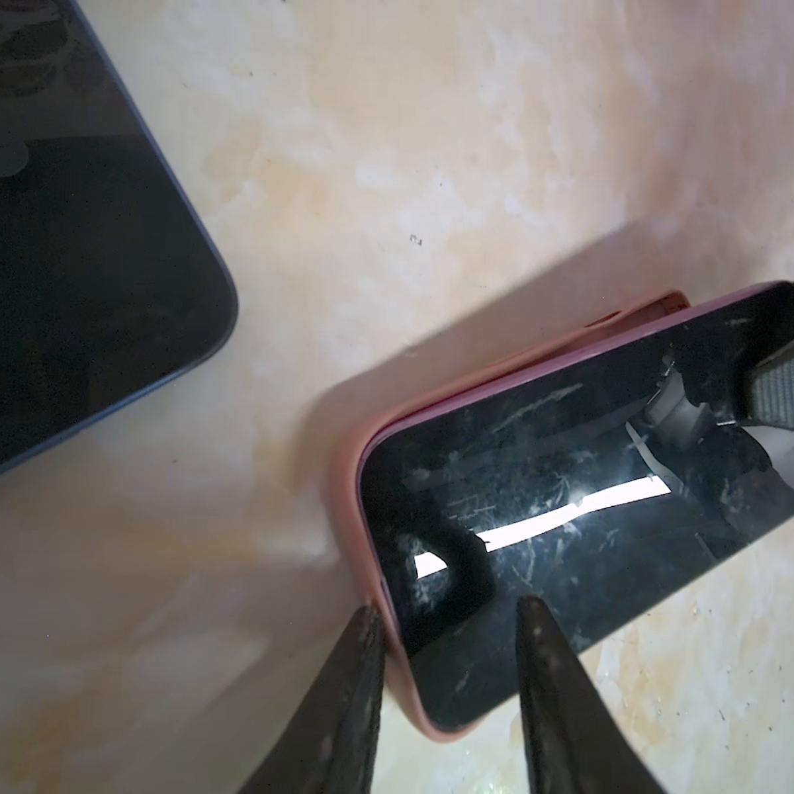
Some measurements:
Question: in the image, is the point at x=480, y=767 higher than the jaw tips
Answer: No.

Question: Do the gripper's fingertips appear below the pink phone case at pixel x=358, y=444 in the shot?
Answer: Yes.

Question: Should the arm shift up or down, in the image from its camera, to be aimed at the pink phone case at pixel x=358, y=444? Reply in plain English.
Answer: Up, in the camera frame.

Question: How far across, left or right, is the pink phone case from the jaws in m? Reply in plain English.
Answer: I'd say 0.018 metres left.

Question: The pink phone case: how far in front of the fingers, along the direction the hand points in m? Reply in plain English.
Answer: Looks like 0.018 metres.

